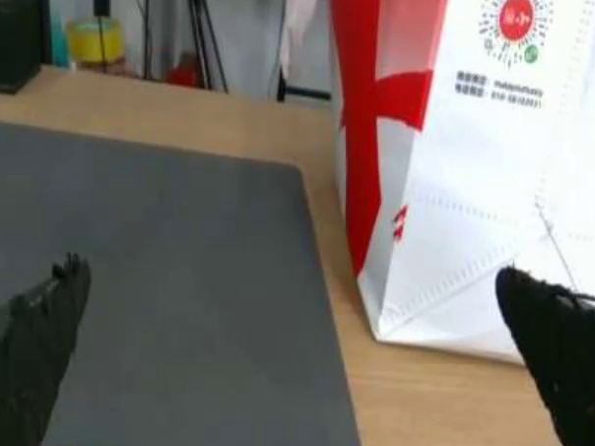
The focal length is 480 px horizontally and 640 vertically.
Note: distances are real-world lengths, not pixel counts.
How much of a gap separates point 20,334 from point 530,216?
35.8 cm

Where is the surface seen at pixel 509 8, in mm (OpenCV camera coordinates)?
(138, -104, 336)

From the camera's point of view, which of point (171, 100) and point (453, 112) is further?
point (171, 100)

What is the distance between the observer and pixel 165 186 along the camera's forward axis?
53.2 cm

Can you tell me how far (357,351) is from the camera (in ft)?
1.306

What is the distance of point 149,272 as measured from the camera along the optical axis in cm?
41.8

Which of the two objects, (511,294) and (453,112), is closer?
(511,294)

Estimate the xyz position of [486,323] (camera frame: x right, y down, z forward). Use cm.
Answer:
(14.9, 6.1, 39.1)

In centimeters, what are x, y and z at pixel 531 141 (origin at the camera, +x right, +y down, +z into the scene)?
(16.2, -4.2, 35.4)

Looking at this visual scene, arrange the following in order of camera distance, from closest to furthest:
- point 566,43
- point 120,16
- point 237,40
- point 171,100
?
point 566,43
point 171,100
point 120,16
point 237,40

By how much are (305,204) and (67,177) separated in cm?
26.6

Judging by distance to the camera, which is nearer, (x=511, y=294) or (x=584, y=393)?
(x=584, y=393)

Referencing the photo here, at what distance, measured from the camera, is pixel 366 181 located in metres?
0.396

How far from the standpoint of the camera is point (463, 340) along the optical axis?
15.60 inches

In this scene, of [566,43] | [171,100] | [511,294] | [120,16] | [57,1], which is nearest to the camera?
[511,294]

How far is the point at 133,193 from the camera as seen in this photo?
509 mm

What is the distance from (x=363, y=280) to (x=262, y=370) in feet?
0.353

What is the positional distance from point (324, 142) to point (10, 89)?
448 mm

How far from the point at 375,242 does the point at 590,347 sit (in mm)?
295

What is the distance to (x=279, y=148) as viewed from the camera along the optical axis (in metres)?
0.678

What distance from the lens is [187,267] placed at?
43.4cm

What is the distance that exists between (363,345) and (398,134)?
5.23 inches

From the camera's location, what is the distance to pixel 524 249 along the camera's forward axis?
0.373 meters
